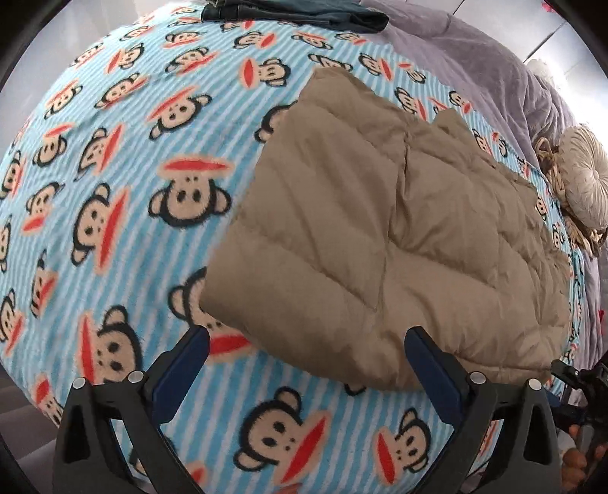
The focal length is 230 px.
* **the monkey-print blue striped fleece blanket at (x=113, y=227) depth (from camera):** 15.6 cm
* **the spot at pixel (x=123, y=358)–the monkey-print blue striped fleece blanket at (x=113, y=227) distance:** 11.4 cm
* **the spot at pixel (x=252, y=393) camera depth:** 15.9 cm
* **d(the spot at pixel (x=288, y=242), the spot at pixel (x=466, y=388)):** 10.8 cm
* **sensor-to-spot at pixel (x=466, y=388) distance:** 5.6 cm
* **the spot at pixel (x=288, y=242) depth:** 12.7 cm
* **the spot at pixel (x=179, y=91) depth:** 20.3 cm
